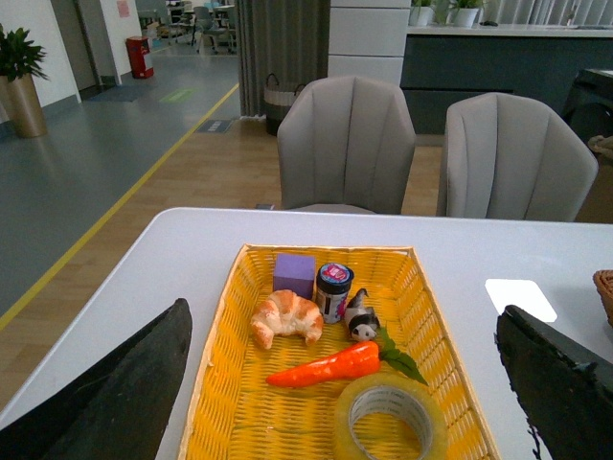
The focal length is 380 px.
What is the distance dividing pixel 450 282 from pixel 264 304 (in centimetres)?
33.7

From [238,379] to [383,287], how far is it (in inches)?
11.00

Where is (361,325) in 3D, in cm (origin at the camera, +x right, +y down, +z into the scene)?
(7.5, 12.1, 51.2)

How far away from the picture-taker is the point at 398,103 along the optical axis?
1.06 meters

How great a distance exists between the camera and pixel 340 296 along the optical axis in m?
0.52

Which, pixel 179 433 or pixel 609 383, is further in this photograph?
pixel 179 433

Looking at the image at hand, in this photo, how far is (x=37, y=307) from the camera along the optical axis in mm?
1663

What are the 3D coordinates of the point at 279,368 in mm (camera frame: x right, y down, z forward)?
(-34, 171, 489)

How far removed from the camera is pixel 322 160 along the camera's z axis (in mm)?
1199

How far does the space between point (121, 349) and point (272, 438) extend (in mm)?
383

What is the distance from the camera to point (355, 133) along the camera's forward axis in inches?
44.76

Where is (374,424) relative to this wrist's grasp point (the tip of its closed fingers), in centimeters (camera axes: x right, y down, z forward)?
(6.8, 19.2, 32.7)

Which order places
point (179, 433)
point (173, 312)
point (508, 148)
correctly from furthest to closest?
point (508, 148) > point (179, 433) > point (173, 312)

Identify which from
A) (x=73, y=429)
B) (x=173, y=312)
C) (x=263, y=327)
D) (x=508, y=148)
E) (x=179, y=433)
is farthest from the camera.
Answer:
(x=508, y=148)

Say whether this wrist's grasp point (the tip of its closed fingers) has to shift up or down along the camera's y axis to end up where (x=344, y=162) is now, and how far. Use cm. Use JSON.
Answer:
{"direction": "up", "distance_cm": 24.9}

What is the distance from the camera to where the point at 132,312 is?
591 mm

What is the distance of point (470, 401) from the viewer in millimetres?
393

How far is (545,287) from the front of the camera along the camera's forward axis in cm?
65.3

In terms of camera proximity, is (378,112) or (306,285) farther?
(378,112)

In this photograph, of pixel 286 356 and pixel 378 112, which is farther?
pixel 378 112

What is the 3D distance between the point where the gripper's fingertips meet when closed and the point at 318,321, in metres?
0.43

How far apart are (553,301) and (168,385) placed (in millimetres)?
694

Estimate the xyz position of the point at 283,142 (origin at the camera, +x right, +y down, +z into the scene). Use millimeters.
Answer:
(-65, -276, 1140)

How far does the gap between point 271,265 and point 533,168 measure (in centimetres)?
85.3

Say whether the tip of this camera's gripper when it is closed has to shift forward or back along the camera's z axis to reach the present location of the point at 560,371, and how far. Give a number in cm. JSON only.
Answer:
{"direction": "back", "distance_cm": 2.4}

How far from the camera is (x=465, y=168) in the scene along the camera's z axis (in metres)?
1.03

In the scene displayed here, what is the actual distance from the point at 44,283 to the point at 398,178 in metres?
1.69
